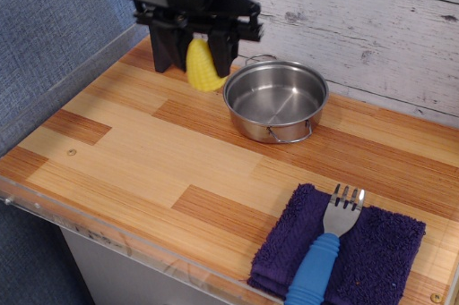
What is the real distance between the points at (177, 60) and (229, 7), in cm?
7.2
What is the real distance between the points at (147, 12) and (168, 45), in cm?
2.9
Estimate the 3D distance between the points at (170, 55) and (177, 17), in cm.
3.3
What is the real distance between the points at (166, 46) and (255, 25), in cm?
7.6
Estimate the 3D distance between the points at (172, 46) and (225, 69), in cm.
4.4
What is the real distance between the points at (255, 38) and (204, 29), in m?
0.04
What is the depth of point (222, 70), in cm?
42.7
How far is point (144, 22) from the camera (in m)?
0.42
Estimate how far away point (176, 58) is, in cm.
43.3
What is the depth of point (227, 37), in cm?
39.5
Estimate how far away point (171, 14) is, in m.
0.41
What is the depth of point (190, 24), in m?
0.41
